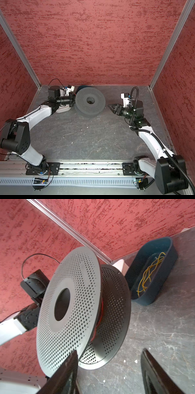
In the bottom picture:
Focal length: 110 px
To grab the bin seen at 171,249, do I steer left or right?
right
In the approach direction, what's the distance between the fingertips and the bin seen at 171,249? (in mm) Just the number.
304
